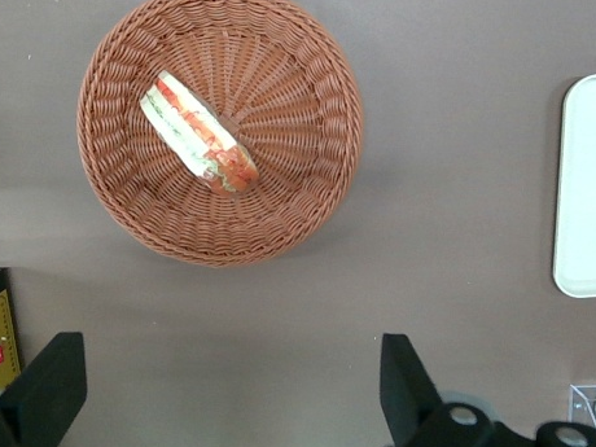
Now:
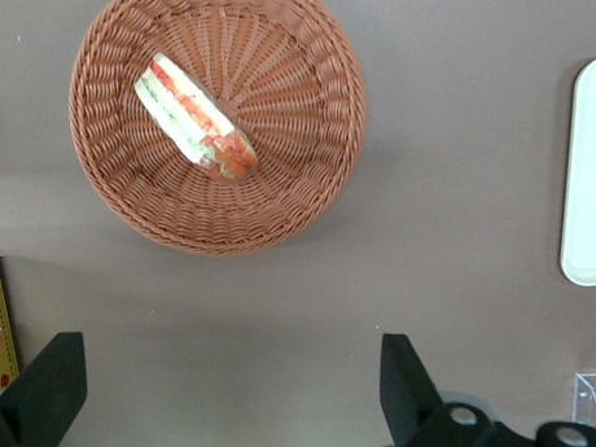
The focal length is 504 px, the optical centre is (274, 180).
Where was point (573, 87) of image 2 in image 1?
[562, 104]
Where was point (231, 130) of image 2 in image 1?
[233, 144]
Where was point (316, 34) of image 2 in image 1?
[315, 53]
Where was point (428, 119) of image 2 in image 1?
[423, 135]
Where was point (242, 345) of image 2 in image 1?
[243, 356]
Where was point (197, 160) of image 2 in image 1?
[201, 173]
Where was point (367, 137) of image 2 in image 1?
[364, 153]
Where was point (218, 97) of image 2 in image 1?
[220, 114]
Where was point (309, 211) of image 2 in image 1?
[308, 224]
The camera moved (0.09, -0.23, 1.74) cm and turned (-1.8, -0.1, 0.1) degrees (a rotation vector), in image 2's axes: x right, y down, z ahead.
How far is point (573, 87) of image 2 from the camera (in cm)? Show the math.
Same point in image 1: (562, 104)
Lens distortion: small
With the camera's turn undone = (562, 104) rotated by (1.8, 0.1, -0.1) degrees = (565, 87)
Shift in x = 565 − 573 = -8 px, too small to triangulate
Depth by eye ≈ 54.2 cm
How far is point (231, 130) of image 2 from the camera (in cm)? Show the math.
Same point in image 1: (233, 144)
Lens distortion: small
With the camera's turn undone = (233, 144) rotated by (1.8, 0.1, -0.1) degrees = (234, 128)
Shift in x = 234 − 231 = 3 px, too small to triangulate
Depth by eye ≈ 43.6 cm
